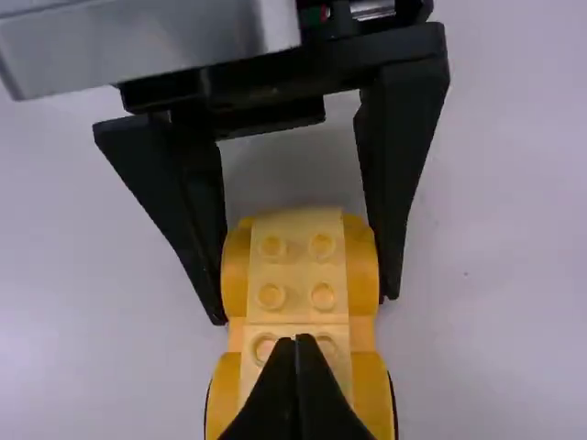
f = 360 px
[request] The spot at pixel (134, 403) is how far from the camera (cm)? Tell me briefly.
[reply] Its depth is about 13.6 cm.
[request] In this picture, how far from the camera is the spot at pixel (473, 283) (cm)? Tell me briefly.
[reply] The depth is 14.5 cm.
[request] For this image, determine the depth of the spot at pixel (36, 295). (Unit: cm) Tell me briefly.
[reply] That's 15.9 cm.
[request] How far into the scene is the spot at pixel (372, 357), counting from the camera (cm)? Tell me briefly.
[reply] 10.9 cm or so.
